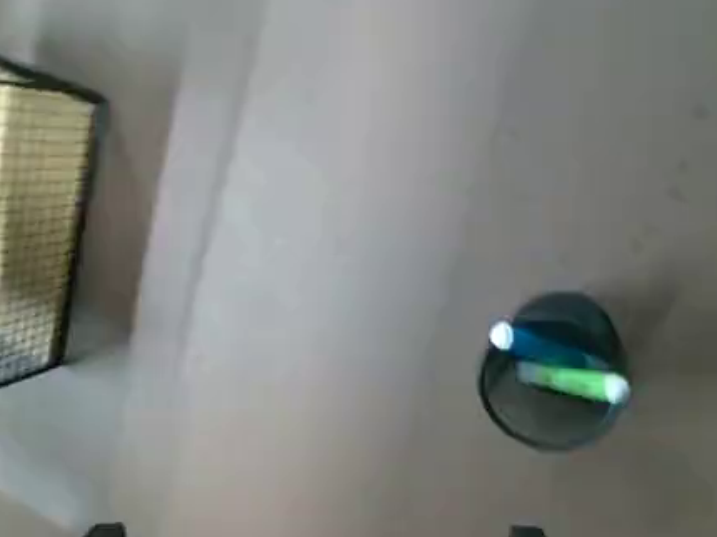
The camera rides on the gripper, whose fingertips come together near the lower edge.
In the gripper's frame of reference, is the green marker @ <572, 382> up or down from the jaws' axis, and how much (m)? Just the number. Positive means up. -0.024
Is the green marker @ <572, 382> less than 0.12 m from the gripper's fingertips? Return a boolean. false
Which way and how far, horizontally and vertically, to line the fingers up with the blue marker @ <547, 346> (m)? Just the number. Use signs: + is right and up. [0.126, 0.000]
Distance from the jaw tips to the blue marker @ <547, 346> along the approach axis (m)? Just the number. 0.249
